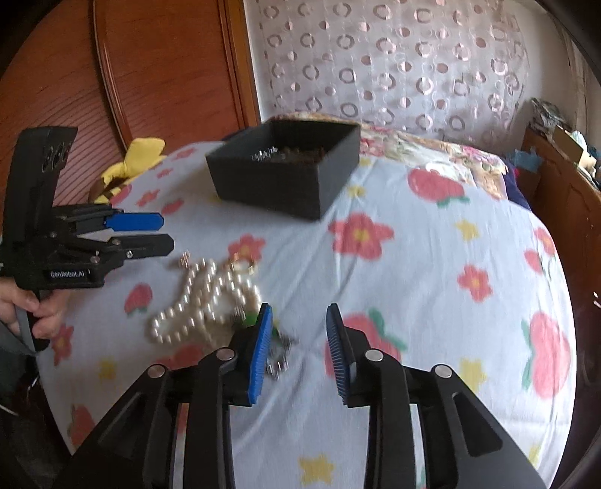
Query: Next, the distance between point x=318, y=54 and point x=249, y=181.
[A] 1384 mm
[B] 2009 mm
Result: B
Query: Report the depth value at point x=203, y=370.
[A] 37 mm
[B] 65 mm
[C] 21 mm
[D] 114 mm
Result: B
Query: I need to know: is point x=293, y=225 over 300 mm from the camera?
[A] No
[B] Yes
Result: A
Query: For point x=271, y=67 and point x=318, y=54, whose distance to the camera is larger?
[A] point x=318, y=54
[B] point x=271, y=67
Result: B
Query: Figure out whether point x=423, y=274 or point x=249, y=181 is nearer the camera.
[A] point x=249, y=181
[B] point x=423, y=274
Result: B
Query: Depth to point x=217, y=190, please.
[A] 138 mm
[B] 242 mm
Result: B
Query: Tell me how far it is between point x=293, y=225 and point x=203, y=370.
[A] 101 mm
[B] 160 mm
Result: B
